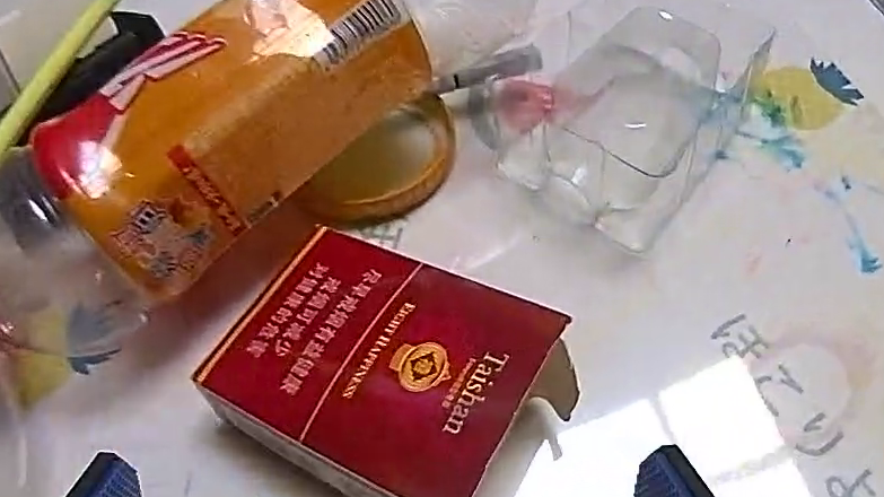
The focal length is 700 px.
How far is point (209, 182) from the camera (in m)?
0.169
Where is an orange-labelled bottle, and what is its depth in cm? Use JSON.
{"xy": [264, 83], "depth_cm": 16.6}
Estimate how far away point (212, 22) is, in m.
0.170
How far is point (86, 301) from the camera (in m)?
0.167
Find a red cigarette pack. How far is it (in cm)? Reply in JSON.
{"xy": [377, 386], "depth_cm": 15.1}
